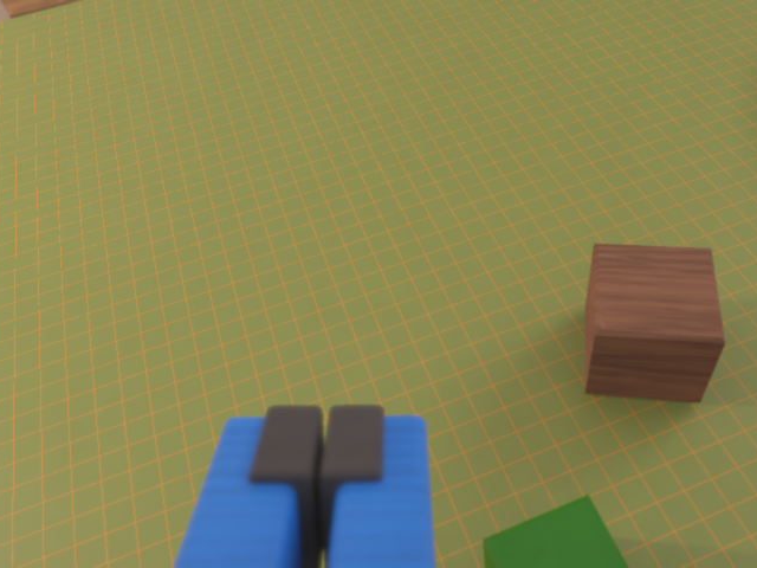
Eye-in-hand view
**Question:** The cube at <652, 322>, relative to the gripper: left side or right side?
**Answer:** Right.

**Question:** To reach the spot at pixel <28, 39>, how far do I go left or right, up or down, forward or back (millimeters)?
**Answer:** 190 mm to the left; 28 mm up; 329 mm forward.

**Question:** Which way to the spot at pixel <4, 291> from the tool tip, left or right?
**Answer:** Left.

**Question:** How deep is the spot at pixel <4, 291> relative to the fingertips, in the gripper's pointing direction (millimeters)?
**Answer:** ~162 mm.

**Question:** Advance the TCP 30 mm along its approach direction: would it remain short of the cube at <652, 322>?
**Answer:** Yes.

